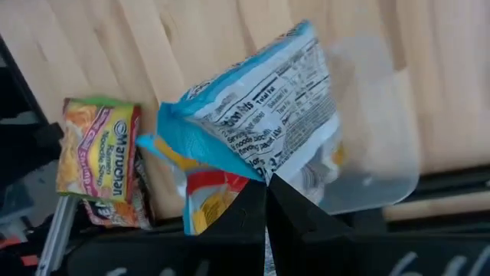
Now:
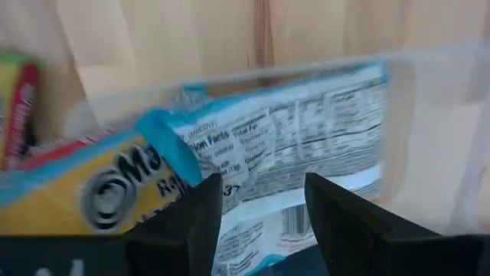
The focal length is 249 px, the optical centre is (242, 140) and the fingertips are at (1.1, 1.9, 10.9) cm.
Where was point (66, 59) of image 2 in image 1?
[152, 97]
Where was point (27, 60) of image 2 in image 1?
[136, 104]
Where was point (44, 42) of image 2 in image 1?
[141, 90]
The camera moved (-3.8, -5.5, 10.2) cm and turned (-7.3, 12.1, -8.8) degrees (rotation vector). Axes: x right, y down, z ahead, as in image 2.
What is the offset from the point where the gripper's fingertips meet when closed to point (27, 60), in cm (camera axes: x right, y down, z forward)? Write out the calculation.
Same point in image 1: (136, 104)
Lens distortion: small
Without the rotation = (136, 104) rotated by (7.3, -12.1, 8.8) degrees = (73, 41)
Shift in x = 73 - 27 = 46 px
Pixels from centre = 73 - 242 = -169 px
Depth = (focal length * move right - pixels from centre * move ahead) / shift = (249 * (-3.8) - (-169) * 10.2) / 46 = (-946.2 - (-1723.8)) / 46 = 777.6 / 46 = 16.9 cm
Right of the camera ≈ -14.8 cm
Down from the camera ≈ -5.5 cm
Offset = (right, down, depth) - fingertips = (-14.8, -5.5, 16.9) - (1.1, 1.9, 10.9) = (-15.9, -7.4, 6.0) cm
Is that point where the fingertips would close? no
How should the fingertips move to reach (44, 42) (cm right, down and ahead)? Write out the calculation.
Same point in image 1: (141, 90)
Lens distortion: small
Without the rotation = (141, 90) rotated by (7.3, -12.1, 8.8) degrees = (81, 26)
Shift in x = 81 - 44 = 37 px
Pixels from centre = 81 - 242 = -161 px
Depth = (focal length * move right - pixels from centre * move ahead) / shift = (249 * (-3.8) - (-161) * 10.2) / 37 = (-946.2 - (-1642.2)) / 37 = 696 / 37 = 18.8 cm
Right of the camera ≈ -15.1 cm
Down from the camera ≈ -7.5 cm
Offset = (right, down, depth) - fingertips = (-15.1, -7.5, 18.8) - (1.1, 1.9, 10.9) = (-16.2, -9.4, 7.9) cm
Is that point where the fingertips would close? no
